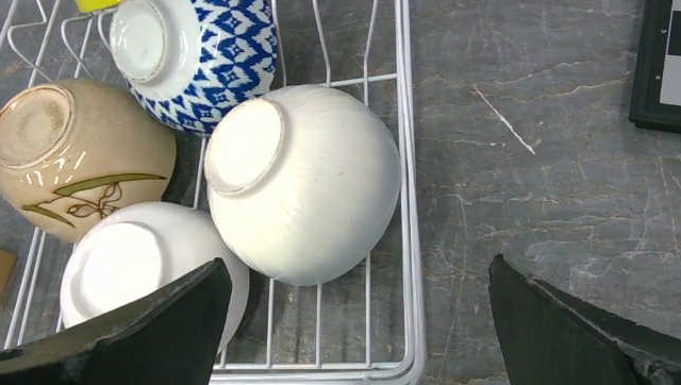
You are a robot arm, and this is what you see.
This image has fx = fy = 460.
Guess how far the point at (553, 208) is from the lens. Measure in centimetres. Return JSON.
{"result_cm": 28.2}

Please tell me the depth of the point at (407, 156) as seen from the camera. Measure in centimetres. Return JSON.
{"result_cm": 23.2}

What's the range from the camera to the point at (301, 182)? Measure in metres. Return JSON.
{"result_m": 0.223}

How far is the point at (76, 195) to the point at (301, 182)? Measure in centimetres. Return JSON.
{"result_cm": 15.8}

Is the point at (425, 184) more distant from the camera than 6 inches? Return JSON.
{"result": true}

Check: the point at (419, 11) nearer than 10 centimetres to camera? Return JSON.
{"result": false}

